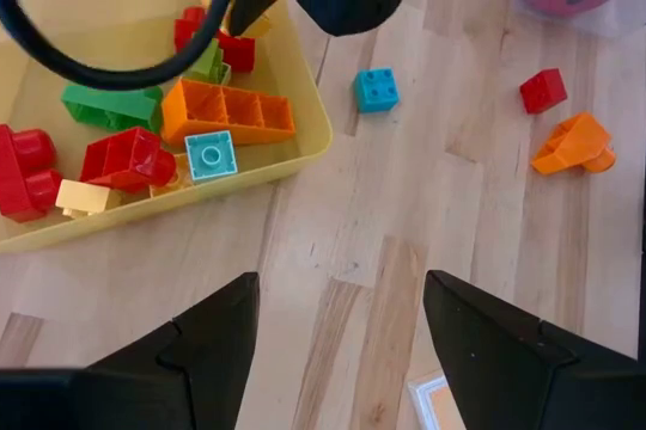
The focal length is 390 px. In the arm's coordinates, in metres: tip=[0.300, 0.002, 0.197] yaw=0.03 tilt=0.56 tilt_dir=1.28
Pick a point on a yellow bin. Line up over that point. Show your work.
Yellow bin: pixel (147, 206)
Spot straight below the gripper: (273, 288)
Error right in the image ≈ -0.093 m
Error up in the image ≈ 0.057 m
Image right, in the arm's axes = (cos(yaw), sin(yaw)) = (cos(0.03), sin(0.03)) = (1.000, 0.030)
Image up, in the arm's axes = (-sin(yaw), cos(yaw)) = (-0.030, 1.000)
Move = error right · image right + error up · image up = -0.093 · (1.000, 0.030) + 0.057 · (-0.030, 1.000) = (-0.095, 0.054) m
New position = tip + move = (0.300, 0.002) + (-0.095, 0.054) = (0.205, 0.056) m
Distance to move = √((-0.095)² + 0.054²) = 0.109 m
Lined up to begin with (within 0.02 m)? 0.109 ≥ 0.02, so no
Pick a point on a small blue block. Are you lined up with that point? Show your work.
Small blue block: pixel (377, 88)
Spot straight below the gripper: (273, 288)
Error right in the image ≈ 0.087 m
Error up in the image ≈ 0.173 m
Image right, in the arm's axes = (cos(yaw), sin(yaw)) = (cos(0.03), sin(0.03)) = (1.000, 0.030)
Image up, in the arm's axes = (-sin(yaw), cos(yaw)) = (-0.030, 1.000)
Move = error right · image right + error up · image up = 0.087 · (1.000, 0.030) + 0.173 · (-0.030, 1.000) = (0.082, 0.176) m
New position = tip + move = (0.300, 0.002) + (0.082, 0.176) = (0.382, 0.178) m
Distance to move = √(0.082² + 0.176²) = 0.194 m
Lined up (within 0.02 m)? 0.194 ≥ 0.02, so no
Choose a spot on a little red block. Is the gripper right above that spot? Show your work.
Little red block: pixel (542, 88)
Spot straight below the gripper: (273, 288)
Error right in the image ≈ 0.256 m
Error up in the image ≈ 0.189 m
Image right, in the arm's axes = (cos(yaw), sin(yaw)) = (cos(0.03), sin(0.03)) = (1.000, 0.030)
Image up, in the arm's axes = (-sin(yaw), cos(yaw)) = (-0.030, 1.000)
Move = error right · image right + error up · image up = 0.256 · (1.000, 0.030) + 0.189 · (-0.030, 1.000) = (0.250, 0.197) m
New position = tip + move = (0.300, 0.002) + (0.250, 0.197) = (0.550, 0.199) m
Distance to move = √(0.250² + 0.197²) = 0.318 m
Lined up (within 0.02 m)? 0.318 ≥ 0.02, so no
